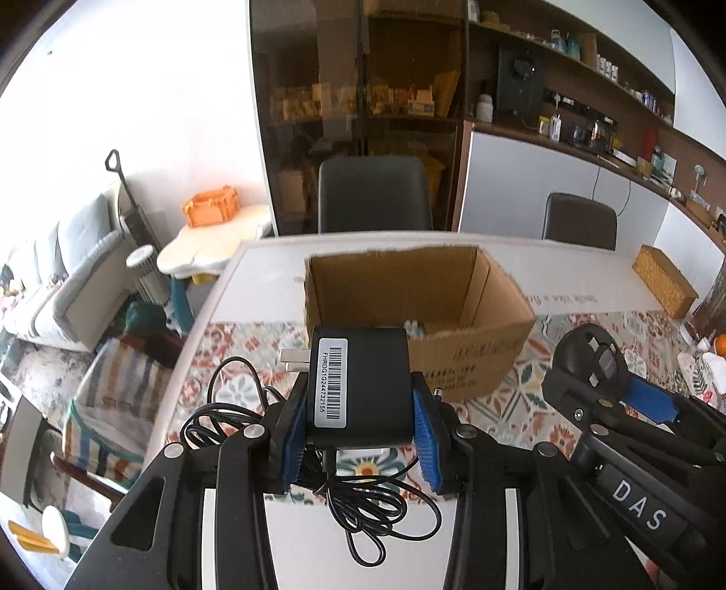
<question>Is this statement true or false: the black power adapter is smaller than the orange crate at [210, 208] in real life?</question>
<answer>True</answer>
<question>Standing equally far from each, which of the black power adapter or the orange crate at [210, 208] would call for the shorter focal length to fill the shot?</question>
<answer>The orange crate</answer>
